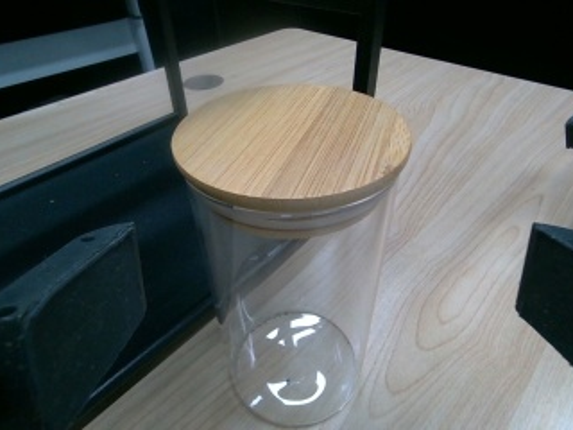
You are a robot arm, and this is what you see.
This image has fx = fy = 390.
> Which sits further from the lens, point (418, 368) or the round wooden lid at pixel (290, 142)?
point (418, 368)
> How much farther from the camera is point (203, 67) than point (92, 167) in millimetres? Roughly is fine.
209 millimetres
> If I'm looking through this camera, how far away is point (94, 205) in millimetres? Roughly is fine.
273 millimetres
